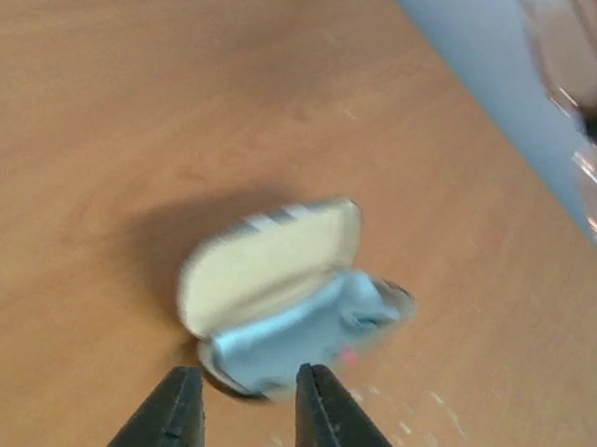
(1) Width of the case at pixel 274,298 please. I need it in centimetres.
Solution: about 9.2 cm
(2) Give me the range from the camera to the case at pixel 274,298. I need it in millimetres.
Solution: about 332 mm
